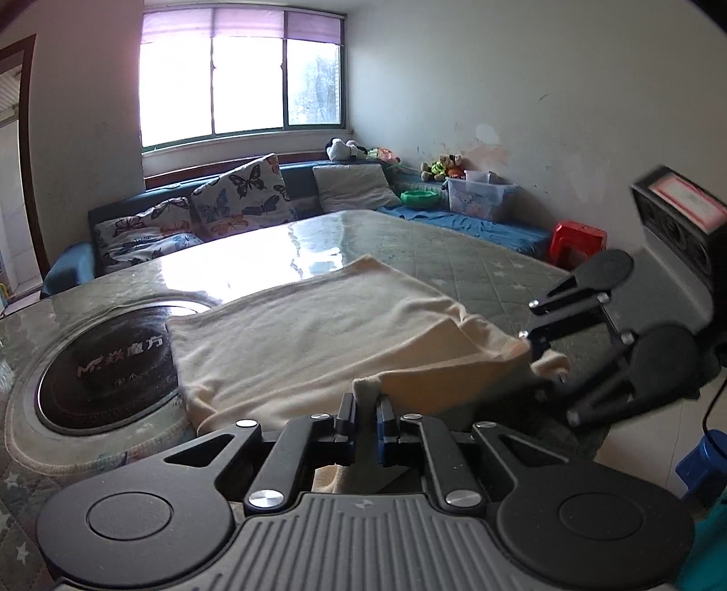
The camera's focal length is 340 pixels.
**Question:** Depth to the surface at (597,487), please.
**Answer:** The surface at (597,487) sits about 0.2 feet away.

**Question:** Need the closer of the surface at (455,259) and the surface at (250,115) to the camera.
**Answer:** Going with the surface at (455,259).

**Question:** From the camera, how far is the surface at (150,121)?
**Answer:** Around 6.4 feet.

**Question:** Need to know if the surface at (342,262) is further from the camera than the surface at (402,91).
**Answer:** No.

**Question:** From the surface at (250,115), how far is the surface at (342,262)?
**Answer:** Somewhere around 9.2 feet.

